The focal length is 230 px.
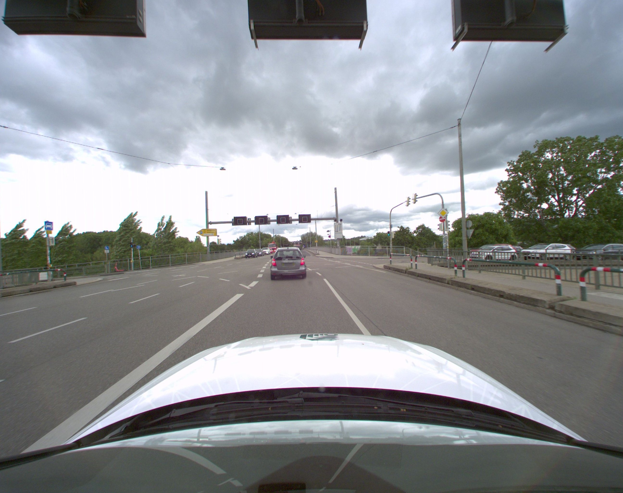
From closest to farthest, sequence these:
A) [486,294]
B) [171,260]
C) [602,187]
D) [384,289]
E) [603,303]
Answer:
1. [603,303]
2. [486,294]
3. [384,289]
4. [171,260]
5. [602,187]

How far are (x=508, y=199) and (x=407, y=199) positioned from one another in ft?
93.9

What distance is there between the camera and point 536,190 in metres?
36.9

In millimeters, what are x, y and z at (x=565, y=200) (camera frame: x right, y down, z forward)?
(39926, -7009, 37291)

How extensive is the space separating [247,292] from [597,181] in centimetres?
5312

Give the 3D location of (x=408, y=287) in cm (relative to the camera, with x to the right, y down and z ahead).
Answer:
(334, 149, 839)

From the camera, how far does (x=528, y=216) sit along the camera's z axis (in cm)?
3961

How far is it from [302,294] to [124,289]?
8.59 m

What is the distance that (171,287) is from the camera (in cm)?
1040

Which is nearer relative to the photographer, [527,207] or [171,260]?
[171,260]

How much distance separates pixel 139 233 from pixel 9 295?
2841 centimetres

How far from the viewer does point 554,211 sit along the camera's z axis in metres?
35.8

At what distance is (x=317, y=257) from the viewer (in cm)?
3195

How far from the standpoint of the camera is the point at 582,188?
33288 millimetres

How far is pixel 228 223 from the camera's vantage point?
1368 inches

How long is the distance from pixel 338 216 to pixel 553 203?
32545mm

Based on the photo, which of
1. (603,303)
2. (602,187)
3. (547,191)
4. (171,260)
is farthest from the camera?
(547,191)

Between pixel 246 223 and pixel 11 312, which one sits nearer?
pixel 11 312

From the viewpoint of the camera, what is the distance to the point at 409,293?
733 centimetres

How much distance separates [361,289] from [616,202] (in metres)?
49.2

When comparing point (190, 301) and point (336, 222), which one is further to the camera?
point (336, 222)

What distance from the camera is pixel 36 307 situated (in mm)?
7663

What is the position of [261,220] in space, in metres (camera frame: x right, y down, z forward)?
(-7.99, -3.66, 34.48)
